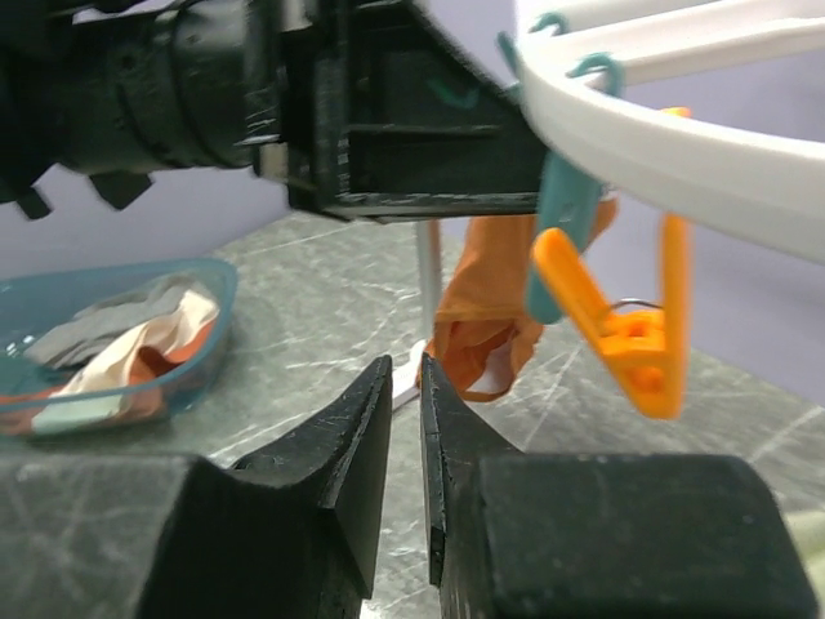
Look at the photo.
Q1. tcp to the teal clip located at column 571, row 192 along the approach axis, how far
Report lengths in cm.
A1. 3 cm.

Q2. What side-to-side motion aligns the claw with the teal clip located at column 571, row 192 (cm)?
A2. Right 5 cm.

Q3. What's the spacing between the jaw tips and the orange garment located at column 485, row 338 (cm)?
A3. 20 cm.

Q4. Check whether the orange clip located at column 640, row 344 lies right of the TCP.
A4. Yes.

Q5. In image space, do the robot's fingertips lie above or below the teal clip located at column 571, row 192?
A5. Below.

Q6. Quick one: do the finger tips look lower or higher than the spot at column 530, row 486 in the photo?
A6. Higher.

